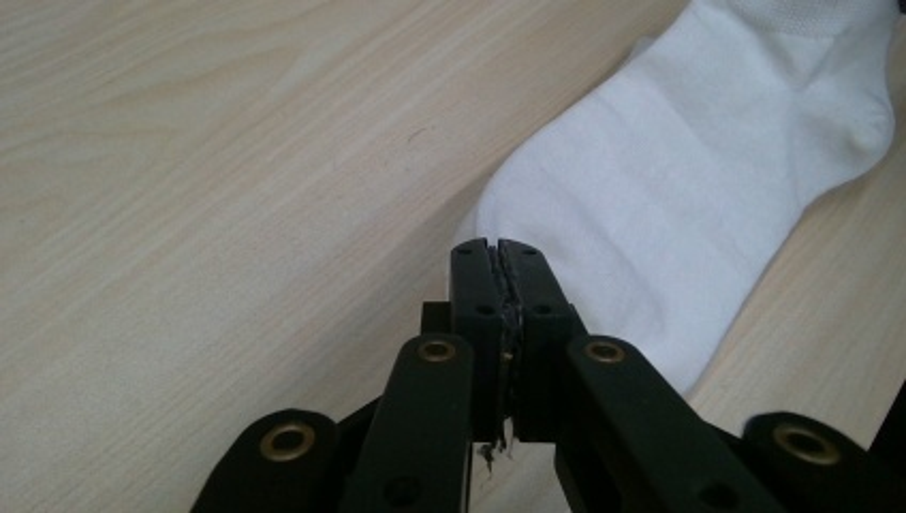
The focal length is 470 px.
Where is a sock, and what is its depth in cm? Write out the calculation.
Position in the image: (659, 189)
Endpoints: (617, 70), (797, 219)
Size in the image = sqrt((797 - 617)^2 + (219 - 70)^2) = 234 px
True size: about 8.8 cm
Distance = focal length * true size / size in the image = 470 * 8.8 / 234 = 17.7 cm
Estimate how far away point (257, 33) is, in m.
0.180
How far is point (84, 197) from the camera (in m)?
0.147
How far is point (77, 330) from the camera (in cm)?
13.2
